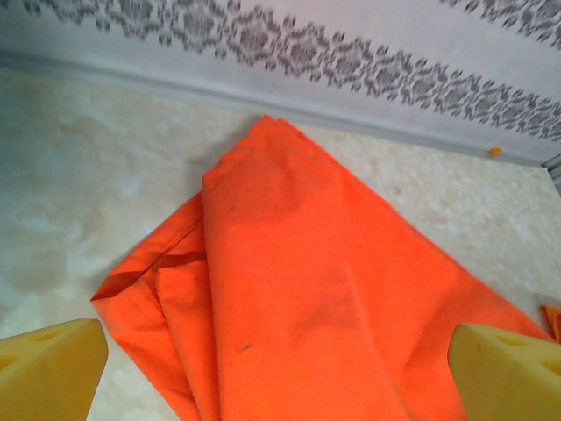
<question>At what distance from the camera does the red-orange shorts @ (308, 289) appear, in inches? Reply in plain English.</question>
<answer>From where the picture was taken, the red-orange shorts @ (308, 289) is about 12.0 in away.</answer>
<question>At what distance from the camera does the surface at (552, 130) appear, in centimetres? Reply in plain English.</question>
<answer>The distance from the camera to the surface at (552, 130) is 57.2 cm.</answer>
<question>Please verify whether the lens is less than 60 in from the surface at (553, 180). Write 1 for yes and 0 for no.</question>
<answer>1</answer>
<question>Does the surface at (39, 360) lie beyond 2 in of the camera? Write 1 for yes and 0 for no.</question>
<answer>1</answer>
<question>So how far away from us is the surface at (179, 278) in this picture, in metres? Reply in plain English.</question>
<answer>The surface at (179, 278) sits 0.284 m from the camera.</answer>
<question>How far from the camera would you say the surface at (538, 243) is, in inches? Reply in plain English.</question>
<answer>The z-distance from the camera to the surface at (538, 243) is 20.3 in.</answer>
